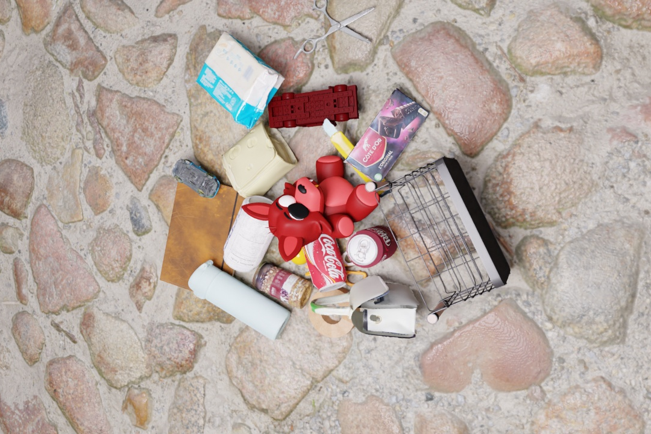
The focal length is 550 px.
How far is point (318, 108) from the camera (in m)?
0.974
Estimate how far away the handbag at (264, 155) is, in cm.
105.3
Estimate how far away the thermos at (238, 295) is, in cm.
108.4
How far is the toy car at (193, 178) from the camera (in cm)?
110.3
